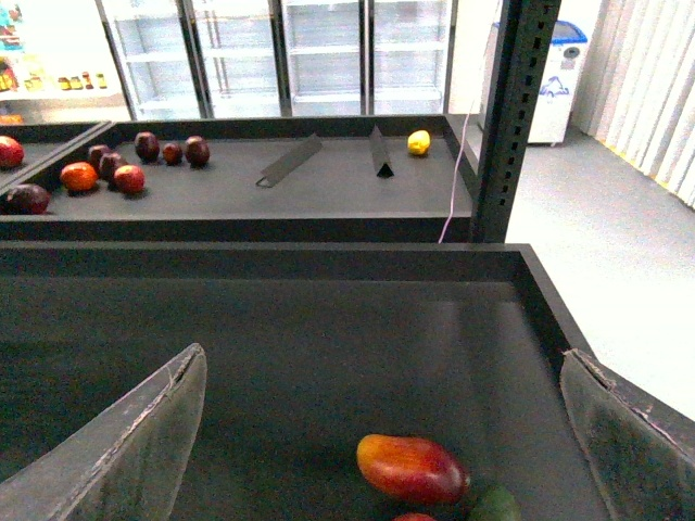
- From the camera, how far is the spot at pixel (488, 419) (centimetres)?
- 55 cm.
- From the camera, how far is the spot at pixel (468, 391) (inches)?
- 23 in.
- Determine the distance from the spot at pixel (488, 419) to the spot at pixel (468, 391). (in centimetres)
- 5 cm.
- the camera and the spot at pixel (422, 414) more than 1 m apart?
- No.
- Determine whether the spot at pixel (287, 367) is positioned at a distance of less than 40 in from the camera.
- Yes.
